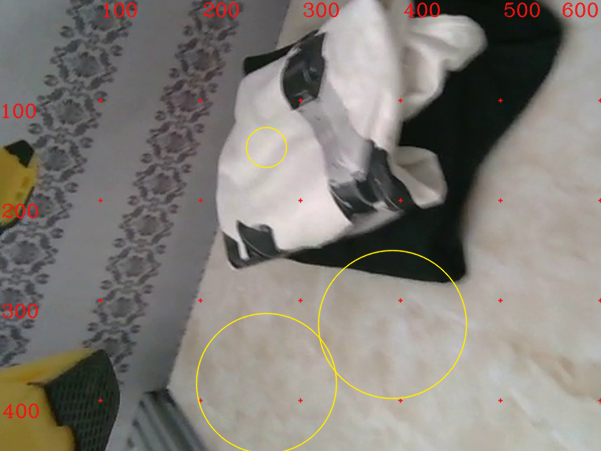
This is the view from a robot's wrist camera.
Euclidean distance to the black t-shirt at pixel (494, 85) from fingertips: 33.3cm.
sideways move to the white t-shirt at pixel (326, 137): 2.8cm left.
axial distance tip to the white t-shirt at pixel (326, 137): 30.7cm.
